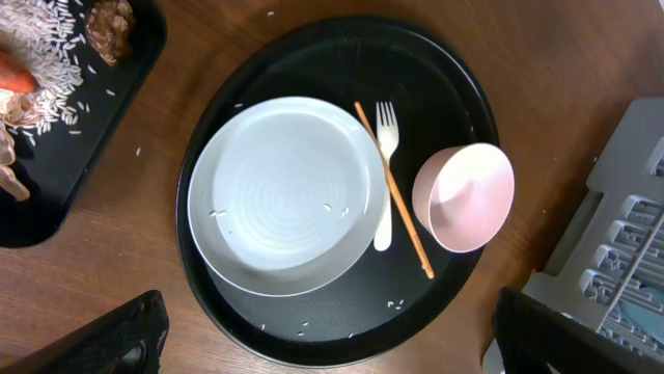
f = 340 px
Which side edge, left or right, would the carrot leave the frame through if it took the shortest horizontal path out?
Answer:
left
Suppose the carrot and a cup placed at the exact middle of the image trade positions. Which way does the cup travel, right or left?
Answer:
left
